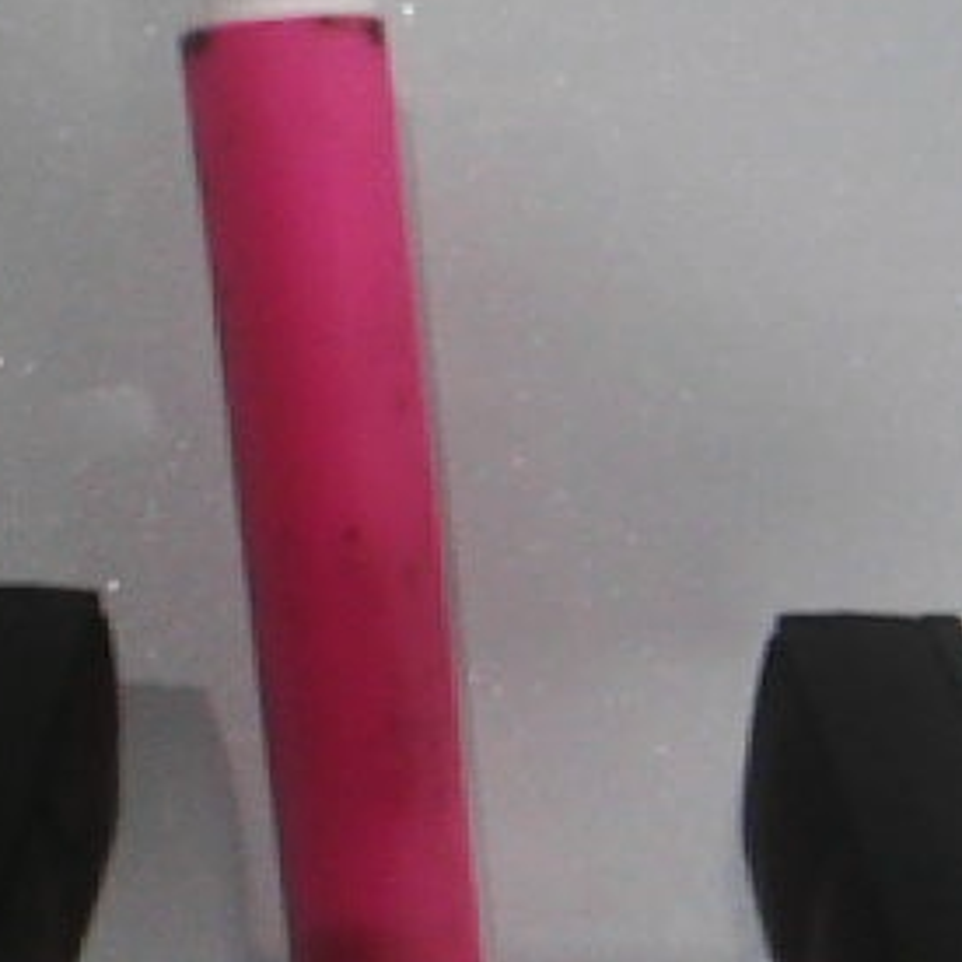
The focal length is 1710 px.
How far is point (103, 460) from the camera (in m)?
0.142
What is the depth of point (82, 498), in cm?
14.2
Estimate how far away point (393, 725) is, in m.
0.127
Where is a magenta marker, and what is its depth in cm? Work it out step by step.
Location: (292, 106)
Edges: (252, 606), (446, 583)
Span in the image = sqrt((446 - 252)**2 + (606 - 583)**2) = 195 px
Actual span ~ 1.5 cm
Depth = focal length * actual span / span in the image = 1710 * 1.5 / 195 = 13.2 cm
